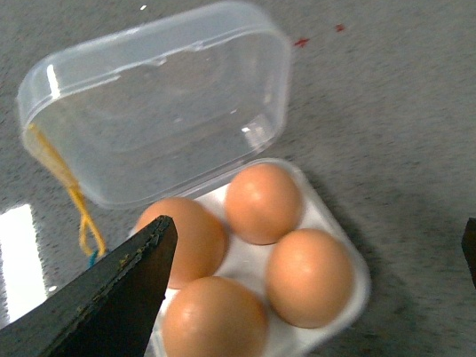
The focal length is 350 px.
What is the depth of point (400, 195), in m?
0.237
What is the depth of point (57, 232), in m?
0.228
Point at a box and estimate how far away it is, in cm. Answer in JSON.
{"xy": [154, 108], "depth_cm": 18.0}
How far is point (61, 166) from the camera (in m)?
0.133
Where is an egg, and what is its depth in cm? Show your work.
Location: (214, 317)
Edge pixels: (164, 317), (266, 317)
Size in the image = 266 - 164 = 102 px
Physical size ≈ 4.3 cm
Depth = focal length · physical size / size in the image = 350 · 4.3 / 102 = 14.8 cm
